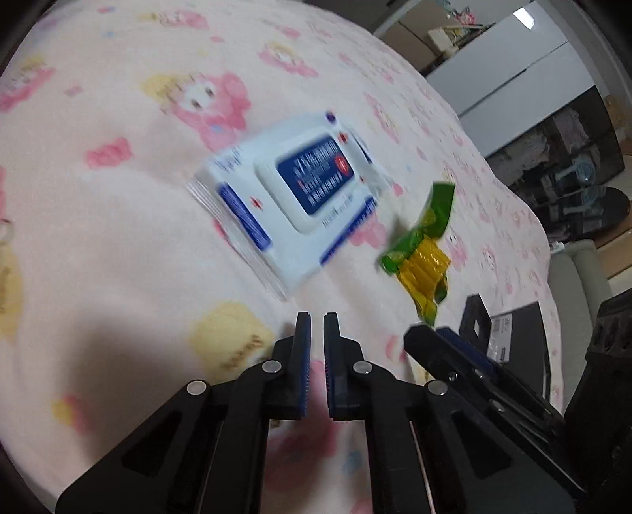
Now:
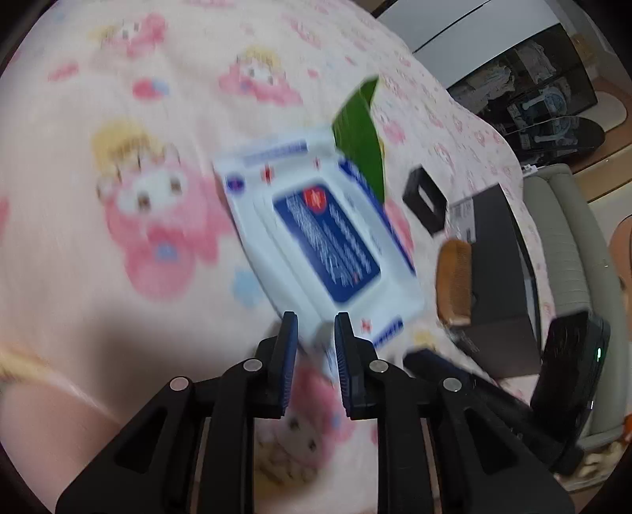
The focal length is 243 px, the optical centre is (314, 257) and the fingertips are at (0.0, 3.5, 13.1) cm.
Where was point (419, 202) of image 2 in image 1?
[472, 334]
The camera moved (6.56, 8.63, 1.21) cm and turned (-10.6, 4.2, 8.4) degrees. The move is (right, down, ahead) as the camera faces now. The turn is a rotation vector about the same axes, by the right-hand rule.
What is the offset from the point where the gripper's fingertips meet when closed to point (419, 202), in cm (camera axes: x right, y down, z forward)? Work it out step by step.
In image 1: (472, 334)
Lens distortion: too large to triangulate
Depth ≈ 26.2 cm
Right of the camera ≈ 12.4 cm
Down from the camera ≈ -6.5 cm
From the fingertips = (right, down, depth) - fingertips = (12.4, -6.5, 26.2) - (0.0, 3.5, 13.1) = (12.4, -10.0, 13.1) cm
Would the fingertips close on that exact spot? no
